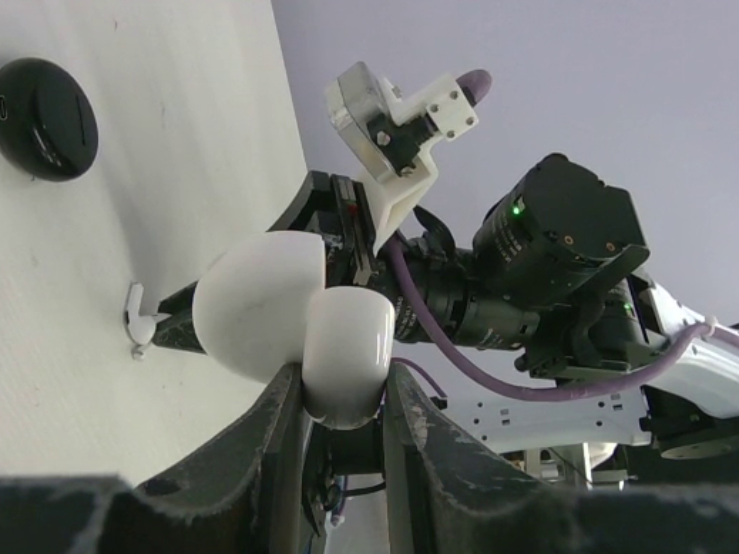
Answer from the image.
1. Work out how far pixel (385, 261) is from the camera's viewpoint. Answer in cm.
Maybe 28.1cm.
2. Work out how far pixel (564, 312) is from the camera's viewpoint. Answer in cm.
Maybe 30.8cm.
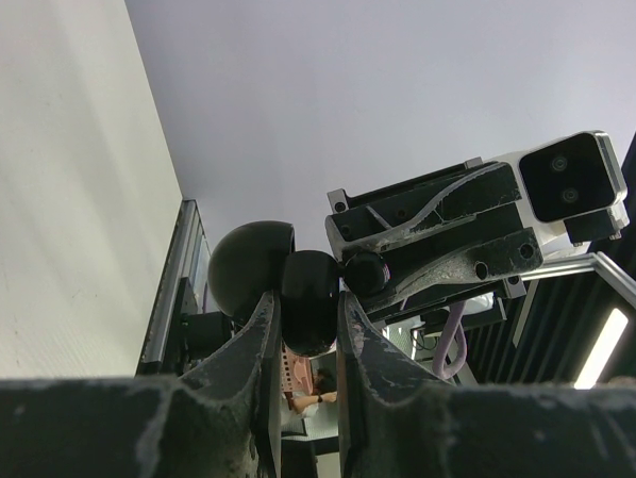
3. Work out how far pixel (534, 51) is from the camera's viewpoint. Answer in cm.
Maybe 70.9cm.
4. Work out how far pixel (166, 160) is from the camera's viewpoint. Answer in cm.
Maybe 64.1cm.
